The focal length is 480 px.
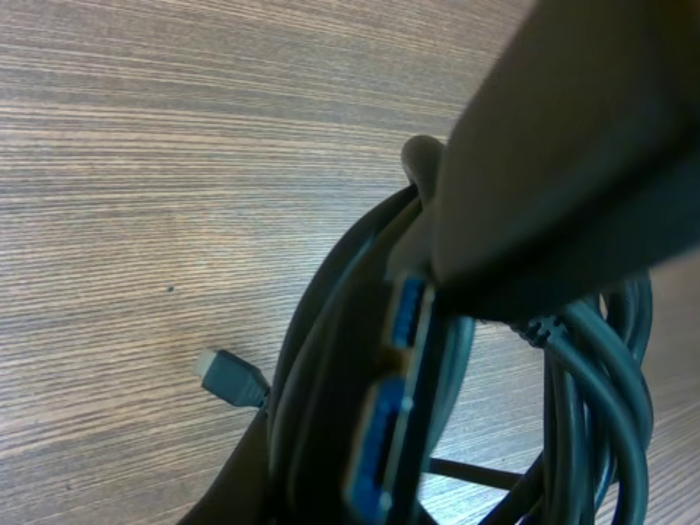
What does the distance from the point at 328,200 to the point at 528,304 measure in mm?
227

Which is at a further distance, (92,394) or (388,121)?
(388,121)

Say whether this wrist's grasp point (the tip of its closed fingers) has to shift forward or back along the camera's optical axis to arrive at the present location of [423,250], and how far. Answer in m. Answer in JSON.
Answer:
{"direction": "back", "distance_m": 0.023}

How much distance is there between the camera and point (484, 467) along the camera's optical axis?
350 mm

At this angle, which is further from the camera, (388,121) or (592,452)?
(388,121)

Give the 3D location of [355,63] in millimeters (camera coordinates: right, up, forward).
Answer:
(3, 125, 299)

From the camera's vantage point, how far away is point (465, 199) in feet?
0.22

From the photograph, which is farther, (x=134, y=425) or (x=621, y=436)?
(x=134, y=425)

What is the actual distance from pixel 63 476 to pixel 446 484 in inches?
9.47

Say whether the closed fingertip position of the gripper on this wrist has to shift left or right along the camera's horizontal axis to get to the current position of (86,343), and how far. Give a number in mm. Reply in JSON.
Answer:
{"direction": "left", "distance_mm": 112}

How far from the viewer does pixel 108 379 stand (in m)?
0.21

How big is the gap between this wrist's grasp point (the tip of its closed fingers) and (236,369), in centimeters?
15.9

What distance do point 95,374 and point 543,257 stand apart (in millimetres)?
214

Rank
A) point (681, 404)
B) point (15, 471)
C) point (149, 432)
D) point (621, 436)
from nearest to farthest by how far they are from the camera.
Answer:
point (621, 436)
point (15, 471)
point (149, 432)
point (681, 404)

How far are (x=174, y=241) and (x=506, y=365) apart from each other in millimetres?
264

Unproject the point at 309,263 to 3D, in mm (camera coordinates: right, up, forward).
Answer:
(-24, 0, 275)

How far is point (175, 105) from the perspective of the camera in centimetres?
23.4

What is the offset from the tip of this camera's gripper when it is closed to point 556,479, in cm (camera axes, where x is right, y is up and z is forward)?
(5.5, -1.5, 1.6)

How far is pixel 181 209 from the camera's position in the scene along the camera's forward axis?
0.23 meters

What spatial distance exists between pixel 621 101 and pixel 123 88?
9.13 inches

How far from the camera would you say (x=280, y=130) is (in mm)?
267

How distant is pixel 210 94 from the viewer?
0.24m

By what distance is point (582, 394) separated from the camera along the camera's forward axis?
10.9cm

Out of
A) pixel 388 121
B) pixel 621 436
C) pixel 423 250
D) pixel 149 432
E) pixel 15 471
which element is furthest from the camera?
pixel 388 121

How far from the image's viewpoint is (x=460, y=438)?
1.109 ft

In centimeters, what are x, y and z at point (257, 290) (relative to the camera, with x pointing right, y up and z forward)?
(-5.1, -1.6, 25.6)
